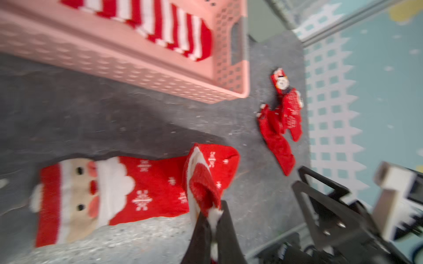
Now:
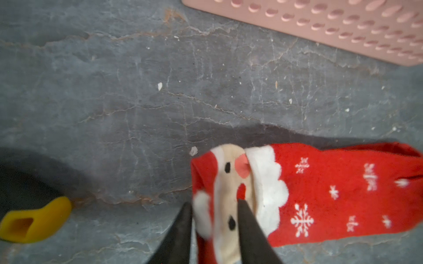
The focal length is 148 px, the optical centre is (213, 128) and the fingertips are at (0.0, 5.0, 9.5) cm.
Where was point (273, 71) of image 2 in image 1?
[104, 107]
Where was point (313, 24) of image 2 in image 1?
[127, 78]
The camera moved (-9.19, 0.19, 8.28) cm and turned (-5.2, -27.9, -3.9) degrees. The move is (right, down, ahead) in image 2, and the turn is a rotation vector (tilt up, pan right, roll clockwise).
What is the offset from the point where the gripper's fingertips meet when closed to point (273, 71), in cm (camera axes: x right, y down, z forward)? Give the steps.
Same point in image 1: (104, 107)
Lens distortion: small
With the camera's turn undone = (104, 107) rotated by (5.2, 27.9, 3.9) degrees = (192, 94)
Shift in x = 192 - 273 = -81 px
Pixels from centre = 192 - 213 = -21 px
Depth = (focal length · move right - pixels from centre · move ahead) / shift = (148 · (-9.19) - (-21) · 8.28) / (-81) = (-1360.12 - (-173.88)) / (-81) = -1186.24 / (-81) = 14.6 cm
Right of the camera ≈ 5.9 cm
Down from the camera ≈ -5.2 cm
From the fingertips = (right, down, depth) - fingertips = (5.9, -5.2, 14.6) - (0.0, 5.0, 9.5) = (5.9, -10.2, 5.1) cm
Between the fingers? no
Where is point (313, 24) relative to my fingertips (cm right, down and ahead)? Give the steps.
Same point in image 1: (127, 78)
Lens distortion: small
With the camera's turn undone = (127, 78) rotated by (5.2, 27.9, 3.9) degrees = (209, 67)
Shift in x = 209 - 313 = -104 px
Pixels from centre = 209 - 213 = -4 px
Depth = (focal length · move right - pixels from centre · move ahead) / shift = (148 · (-9.19) - (-4) · 8.28) / (-104) = (-1360.12 - (-33.12)) / (-104) = -1327 / (-104) = 12.8 cm
Right of the camera ≈ 8.7 cm
Down from the camera ≈ -8.4 cm
From the fingertips = (right, down, depth) - fingertips = (8.7, -8.4, 12.8) - (0.0, 5.0, 9.5) = (8.7, -13.4, 3.3) cm
Between the fingers? no
